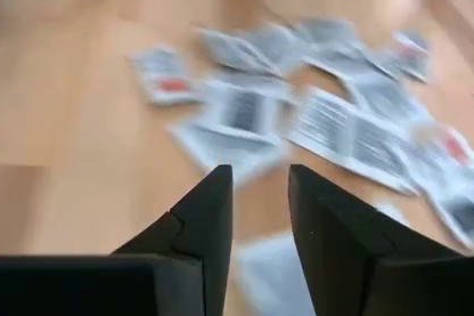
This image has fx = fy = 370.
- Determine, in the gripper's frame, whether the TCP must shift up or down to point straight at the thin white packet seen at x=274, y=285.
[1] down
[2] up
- 1
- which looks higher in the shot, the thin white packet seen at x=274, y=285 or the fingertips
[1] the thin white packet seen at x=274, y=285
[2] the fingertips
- 2
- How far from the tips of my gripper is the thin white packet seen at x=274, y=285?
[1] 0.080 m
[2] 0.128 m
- 1
